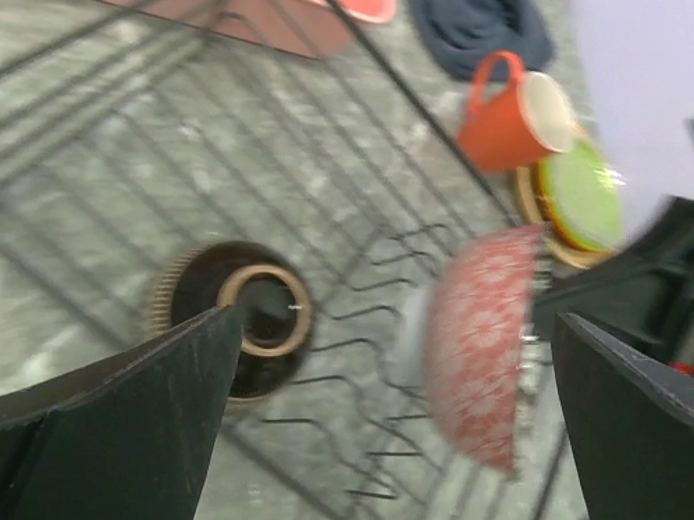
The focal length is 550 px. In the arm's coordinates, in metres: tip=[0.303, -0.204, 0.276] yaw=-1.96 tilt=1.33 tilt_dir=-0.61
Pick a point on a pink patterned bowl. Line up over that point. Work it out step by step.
Pink patterned bowl: pixel (481, 345)
Going straight down, the gripper lands at: (131, 397)
Offset right in the picture ≈ 0.061 m
Offset up in the picture ≈ 0.006 m
Picture right, in the arm's axes = (cos(yaw), sin(yaw)) = (cos(-1.96), sin(-1.96)) = (-0.379, -0.925)
Picture up, in the arm's axes = (-sin(yaw), cos(yaw)) = (0.925, -0.379)
Move = offset right × picture right + offset up × picture up = 0.061 × (-0.379, -0.925) + 0.006 × (0.925, -0.379) = (-0.018, -0.059) m
Target = tip + move = (0.303, -0.204) + (-0.018, -0.059) = (0.285, -0.263) m
Distance to move = √((-0.018)² + (-0.059)²) = 0.062 m
Already lined up (within 0.02 m)? 0.062 ≥ 0.02, so no
